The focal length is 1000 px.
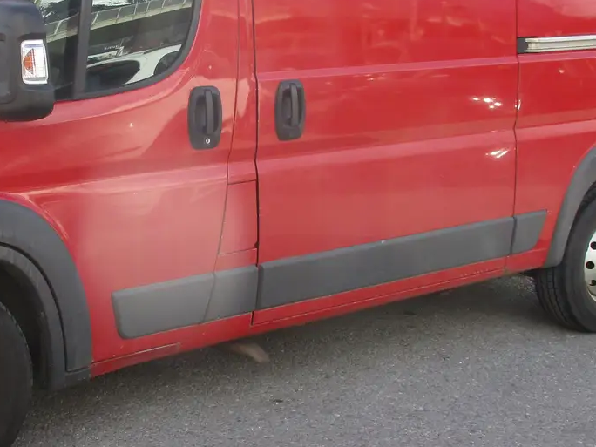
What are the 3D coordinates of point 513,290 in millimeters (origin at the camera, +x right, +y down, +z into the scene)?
(1244, 383, 6081)

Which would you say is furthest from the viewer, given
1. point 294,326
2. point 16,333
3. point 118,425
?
point 294,326

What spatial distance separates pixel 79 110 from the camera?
324 cm

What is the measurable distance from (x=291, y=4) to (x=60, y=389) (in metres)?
1.75

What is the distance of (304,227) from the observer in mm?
3958

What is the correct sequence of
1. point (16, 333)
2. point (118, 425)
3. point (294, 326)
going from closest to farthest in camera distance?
point (16, 333) → point (118, 425) → point (294, 326)

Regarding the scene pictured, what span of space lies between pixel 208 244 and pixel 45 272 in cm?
66

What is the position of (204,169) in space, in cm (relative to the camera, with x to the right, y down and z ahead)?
(-34, -19, 360)

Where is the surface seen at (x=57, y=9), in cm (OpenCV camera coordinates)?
(-79, -71, 320)

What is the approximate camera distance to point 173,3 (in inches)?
137

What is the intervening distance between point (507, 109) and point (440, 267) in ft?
2.52

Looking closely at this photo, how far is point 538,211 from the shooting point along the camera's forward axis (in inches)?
191

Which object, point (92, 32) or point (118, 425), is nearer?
point (92, 32)

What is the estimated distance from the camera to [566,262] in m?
5.15

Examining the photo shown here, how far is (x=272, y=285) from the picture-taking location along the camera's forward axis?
391 cm

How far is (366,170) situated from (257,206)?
0.56m

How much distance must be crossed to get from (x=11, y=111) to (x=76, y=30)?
1.42 ft

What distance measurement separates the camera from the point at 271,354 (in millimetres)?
4702

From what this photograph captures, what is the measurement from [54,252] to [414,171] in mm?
1676

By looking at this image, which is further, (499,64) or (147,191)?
(499,64)

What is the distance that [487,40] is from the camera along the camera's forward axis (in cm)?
444

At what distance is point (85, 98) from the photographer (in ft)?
10.7

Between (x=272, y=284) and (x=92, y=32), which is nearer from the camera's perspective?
(x=92, y=32)
